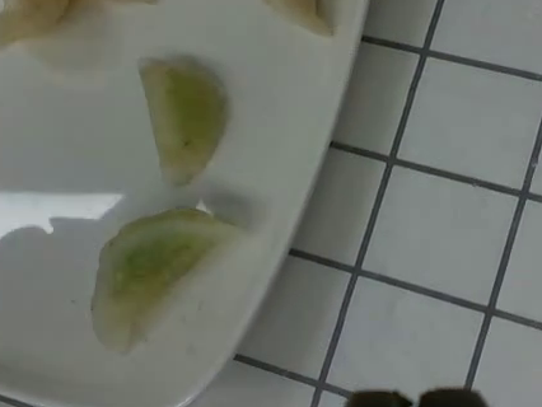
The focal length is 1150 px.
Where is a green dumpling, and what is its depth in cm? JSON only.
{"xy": [164, 242], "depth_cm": 38.9}
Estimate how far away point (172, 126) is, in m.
0.405
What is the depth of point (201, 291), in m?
0.394
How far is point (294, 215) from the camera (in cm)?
37.6
